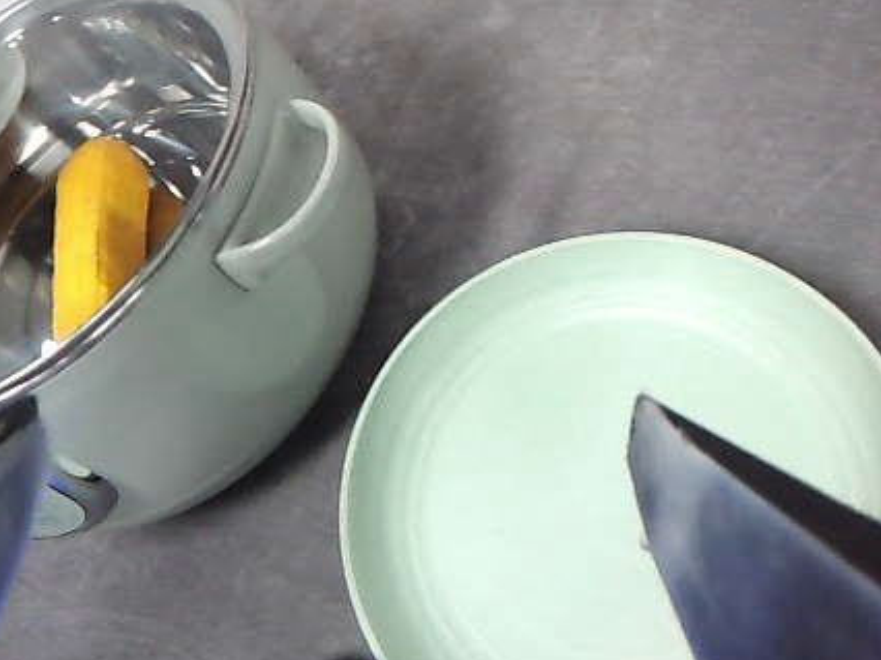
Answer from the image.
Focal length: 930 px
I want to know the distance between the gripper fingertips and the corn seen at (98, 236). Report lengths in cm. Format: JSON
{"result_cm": 31}

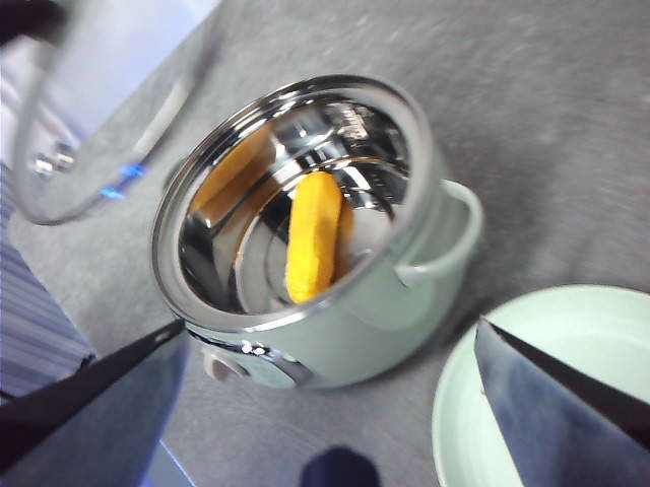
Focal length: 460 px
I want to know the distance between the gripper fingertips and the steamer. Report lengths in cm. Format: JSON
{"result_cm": 24}

